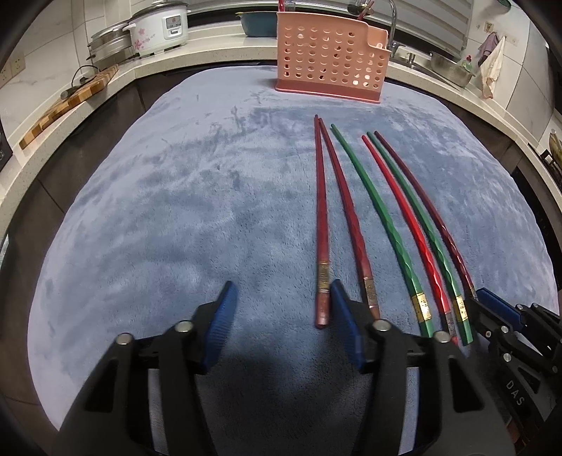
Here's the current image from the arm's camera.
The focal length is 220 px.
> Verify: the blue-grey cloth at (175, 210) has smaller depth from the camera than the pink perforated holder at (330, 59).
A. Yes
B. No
A
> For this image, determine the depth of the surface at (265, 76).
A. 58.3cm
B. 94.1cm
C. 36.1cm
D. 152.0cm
C
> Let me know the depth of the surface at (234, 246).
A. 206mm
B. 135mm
B
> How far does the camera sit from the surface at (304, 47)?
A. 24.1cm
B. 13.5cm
A
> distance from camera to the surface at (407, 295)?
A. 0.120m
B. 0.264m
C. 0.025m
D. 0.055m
A
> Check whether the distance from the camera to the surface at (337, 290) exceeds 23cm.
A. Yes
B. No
B
